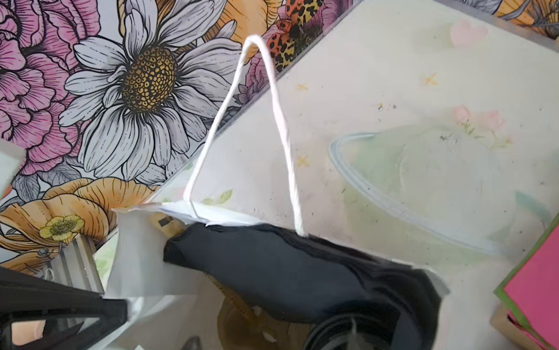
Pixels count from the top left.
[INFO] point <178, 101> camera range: 51.3 cm
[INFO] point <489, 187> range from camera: 38.1 cm
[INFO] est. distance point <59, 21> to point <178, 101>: 18.7 cm
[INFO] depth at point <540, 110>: 39.5 cm
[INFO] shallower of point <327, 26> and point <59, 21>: Point <59, 21>
